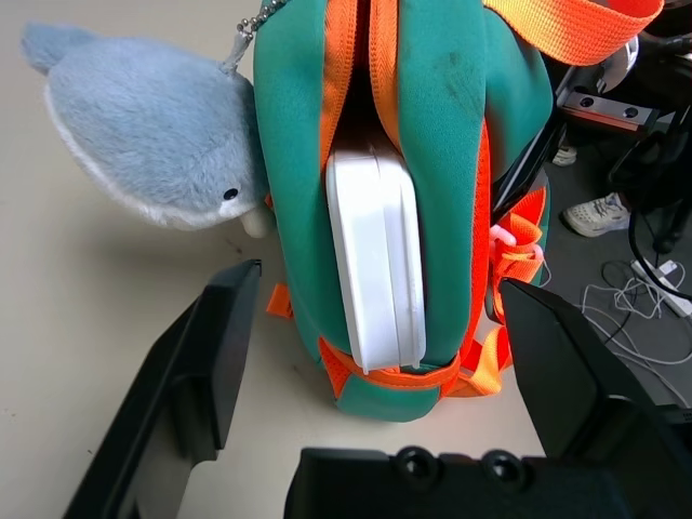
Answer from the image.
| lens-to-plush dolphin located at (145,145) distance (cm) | 14 |
